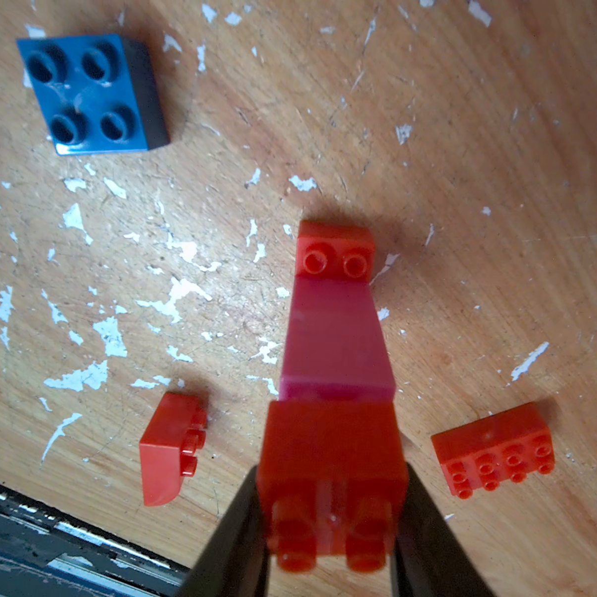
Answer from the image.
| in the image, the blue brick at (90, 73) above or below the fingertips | above |
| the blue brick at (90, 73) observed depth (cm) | 10 |
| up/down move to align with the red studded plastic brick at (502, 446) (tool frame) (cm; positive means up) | -7 |
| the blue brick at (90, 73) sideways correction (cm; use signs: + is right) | -8 |
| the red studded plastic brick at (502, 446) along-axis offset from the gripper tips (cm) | 7 |
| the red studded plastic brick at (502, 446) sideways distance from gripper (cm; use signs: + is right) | 10 |
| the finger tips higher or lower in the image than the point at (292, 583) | higher |
